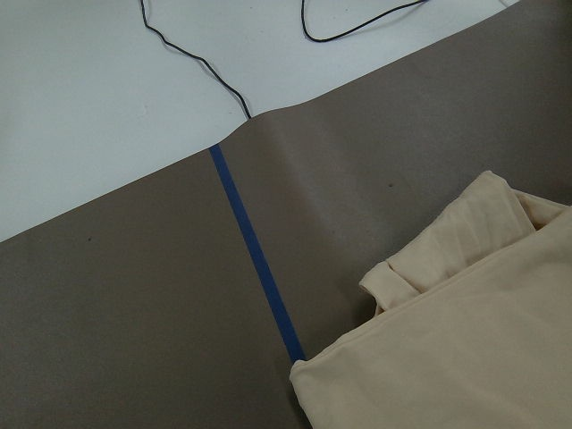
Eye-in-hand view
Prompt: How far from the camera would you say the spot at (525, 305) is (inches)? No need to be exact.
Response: 10

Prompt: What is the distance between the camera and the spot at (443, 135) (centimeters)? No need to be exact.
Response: 34

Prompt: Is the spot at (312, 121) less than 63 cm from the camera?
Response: yes

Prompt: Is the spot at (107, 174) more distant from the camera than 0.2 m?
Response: yes

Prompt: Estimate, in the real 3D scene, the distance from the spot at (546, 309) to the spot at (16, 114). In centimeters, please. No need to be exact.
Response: 72

